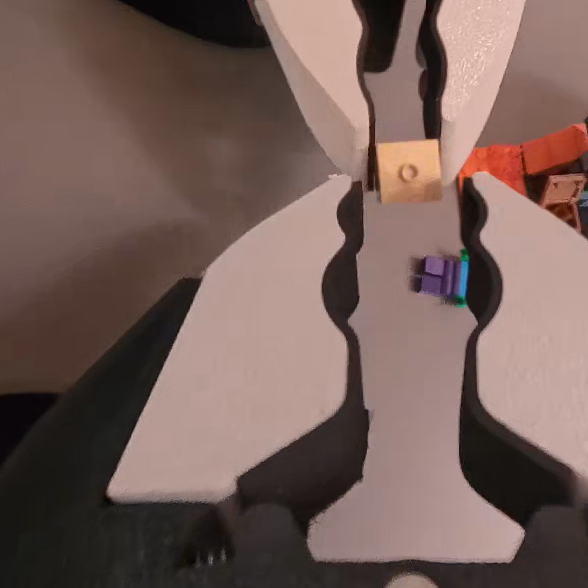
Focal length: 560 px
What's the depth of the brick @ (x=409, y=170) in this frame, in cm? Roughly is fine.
14
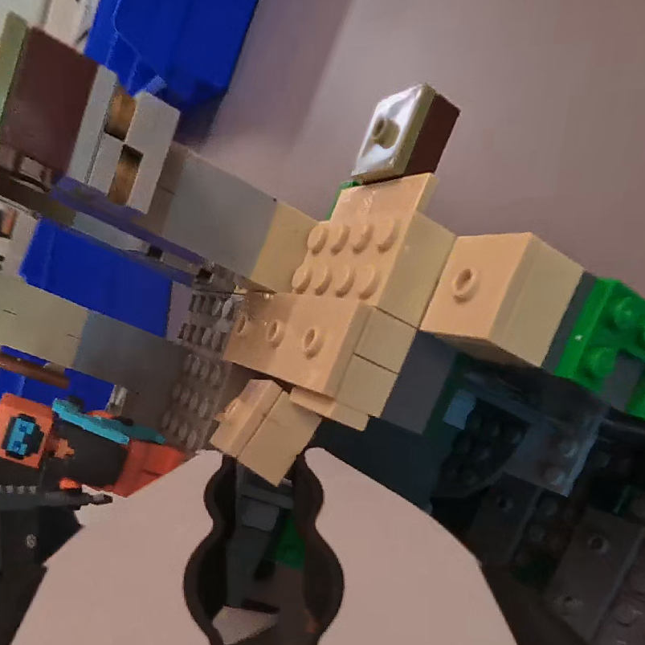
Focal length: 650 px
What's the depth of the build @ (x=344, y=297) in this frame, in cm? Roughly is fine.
12
